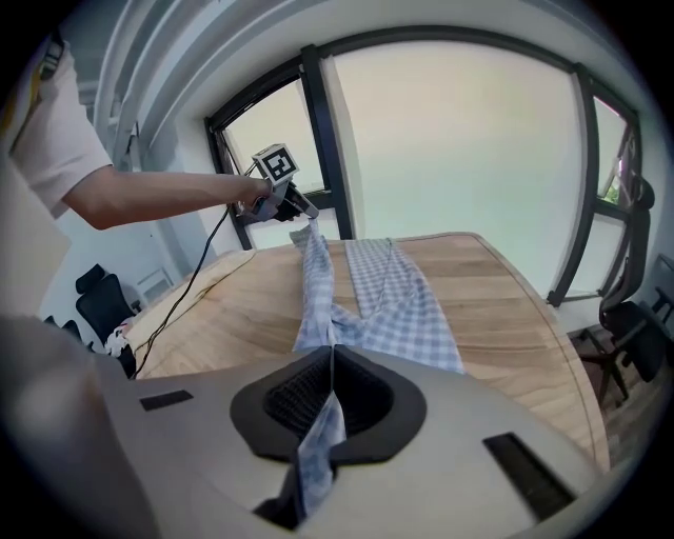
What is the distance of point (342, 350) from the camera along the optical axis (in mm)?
96

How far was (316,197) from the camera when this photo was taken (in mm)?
897

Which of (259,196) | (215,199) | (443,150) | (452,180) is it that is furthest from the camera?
(452,180)

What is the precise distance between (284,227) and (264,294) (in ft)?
2.707

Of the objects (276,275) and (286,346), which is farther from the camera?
(276,275)

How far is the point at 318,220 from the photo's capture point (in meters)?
1.010

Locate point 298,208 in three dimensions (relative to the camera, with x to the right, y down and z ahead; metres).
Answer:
(-0.083, -0.138, 0.361)

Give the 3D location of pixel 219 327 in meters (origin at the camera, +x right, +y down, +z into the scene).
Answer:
(-0.274, 0.146, 0.321)

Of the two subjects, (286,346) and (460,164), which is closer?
(286,346)

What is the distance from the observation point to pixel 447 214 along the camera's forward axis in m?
0.764

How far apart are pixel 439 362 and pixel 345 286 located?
245 mm

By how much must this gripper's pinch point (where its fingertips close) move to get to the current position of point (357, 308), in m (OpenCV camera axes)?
(0.053, 0.028, 0.193)

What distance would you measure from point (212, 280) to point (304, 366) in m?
0.680

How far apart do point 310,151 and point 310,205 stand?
0.789m

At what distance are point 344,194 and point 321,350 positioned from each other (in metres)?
0.835

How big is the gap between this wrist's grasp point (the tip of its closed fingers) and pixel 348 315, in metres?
0.169

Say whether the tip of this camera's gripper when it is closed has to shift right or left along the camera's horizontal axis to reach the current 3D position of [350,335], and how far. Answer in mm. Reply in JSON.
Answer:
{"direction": "right", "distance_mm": 32}

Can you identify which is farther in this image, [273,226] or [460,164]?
[273,226]

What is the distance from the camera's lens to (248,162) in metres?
1.040

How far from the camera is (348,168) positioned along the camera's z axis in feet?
2.680

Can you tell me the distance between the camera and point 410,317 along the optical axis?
23.6cm

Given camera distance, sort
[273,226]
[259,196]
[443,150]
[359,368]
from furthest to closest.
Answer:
[273,226], [443,150], [259,196], [359,368]

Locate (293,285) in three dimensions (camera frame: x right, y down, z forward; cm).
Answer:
(-11.0, 5.0, 42.2)

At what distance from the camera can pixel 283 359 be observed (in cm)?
8.3

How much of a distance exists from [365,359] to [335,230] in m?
0.967

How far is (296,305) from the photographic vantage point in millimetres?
347

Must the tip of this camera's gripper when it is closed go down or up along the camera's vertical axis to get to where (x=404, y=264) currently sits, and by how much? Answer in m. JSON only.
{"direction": "up", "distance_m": 0.059}
